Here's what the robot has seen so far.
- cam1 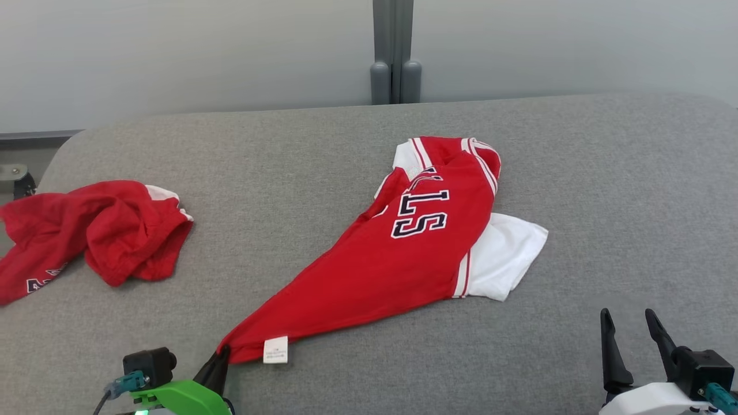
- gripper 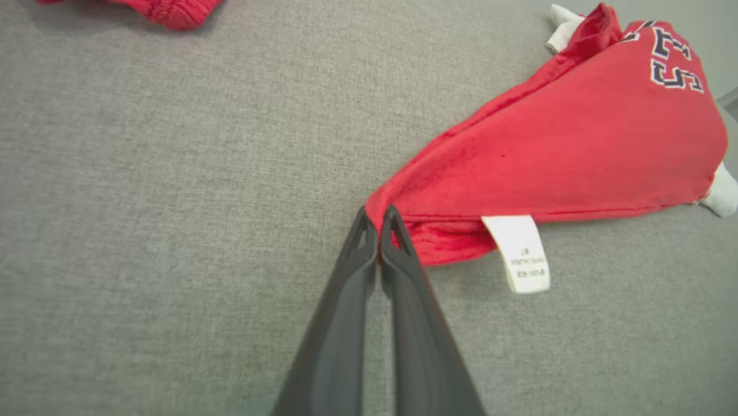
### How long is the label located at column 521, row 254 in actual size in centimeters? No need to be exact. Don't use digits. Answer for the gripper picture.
three centimetres

